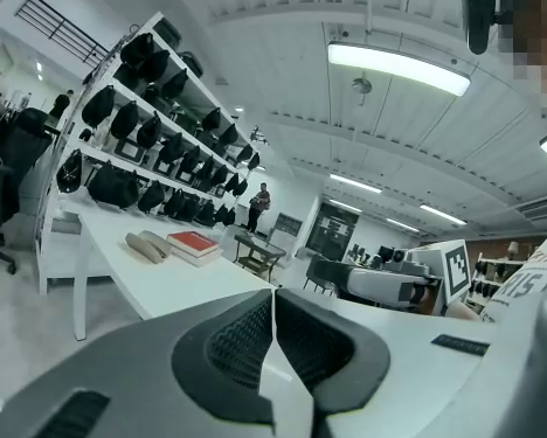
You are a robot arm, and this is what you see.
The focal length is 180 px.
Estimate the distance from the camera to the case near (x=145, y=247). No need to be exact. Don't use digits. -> fifty-three centimetres
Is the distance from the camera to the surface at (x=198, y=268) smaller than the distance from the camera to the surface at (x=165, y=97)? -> yes
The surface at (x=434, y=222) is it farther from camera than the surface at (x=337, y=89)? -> yes
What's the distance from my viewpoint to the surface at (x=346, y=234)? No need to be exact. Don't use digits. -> four hundred forty-one centimetres
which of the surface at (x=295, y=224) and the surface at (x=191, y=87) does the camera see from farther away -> the surface at (x=295, y=224)
